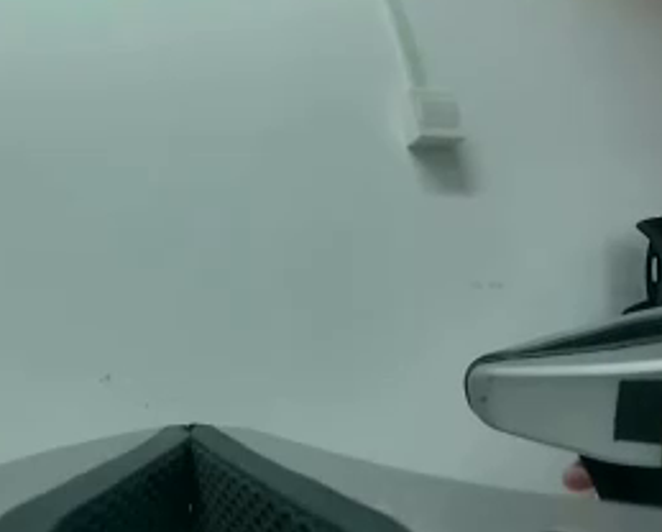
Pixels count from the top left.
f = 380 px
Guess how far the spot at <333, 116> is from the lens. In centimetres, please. Roughly 60.3 cm.
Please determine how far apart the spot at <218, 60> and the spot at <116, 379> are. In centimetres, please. That's roughly 52.1 cm.
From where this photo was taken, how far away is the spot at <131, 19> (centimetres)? Maybe 52.0 cm.
